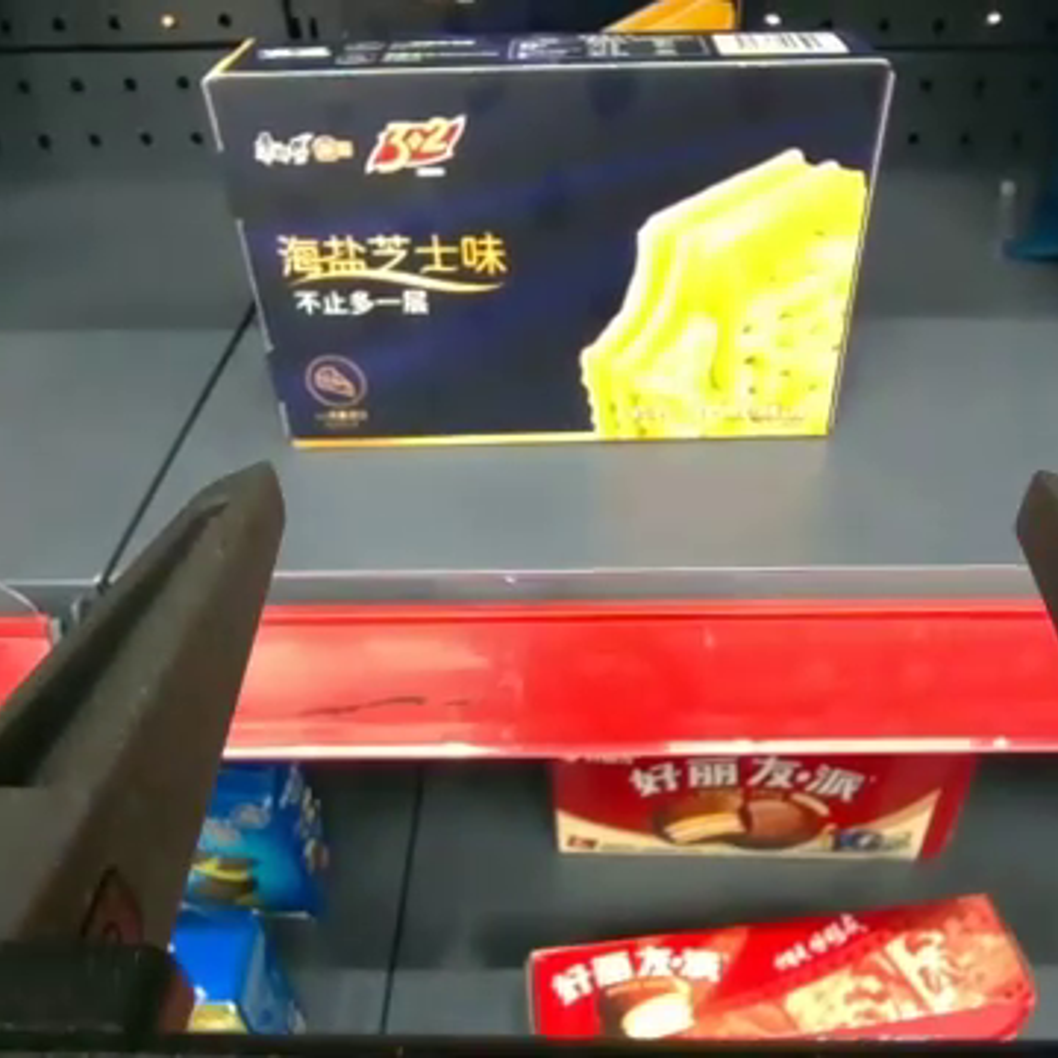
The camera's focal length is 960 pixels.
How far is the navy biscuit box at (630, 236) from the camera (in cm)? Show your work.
True span: about 16.9 cm
Edge pixels: (245, 245), (862, 231)
Span in pixels = sqrt((862 - 245)^2 + (245 - 231)^2) = 617 px
Depth = focal length * true span / span in pixels = 960 * 16.9 / 617 = 26.3 cm
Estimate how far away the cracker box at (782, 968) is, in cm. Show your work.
True span: about 24.6 cm
Edge pixels: (530, 968), (1027, 968)
Span in pixels = 1027 - 530 = 497 px
Depth = focal length * true span / span in pixels = 960 * 24.6 / 497 = 47.5 cm
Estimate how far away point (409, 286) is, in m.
0.267
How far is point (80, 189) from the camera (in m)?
0.455
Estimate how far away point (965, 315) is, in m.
0.352
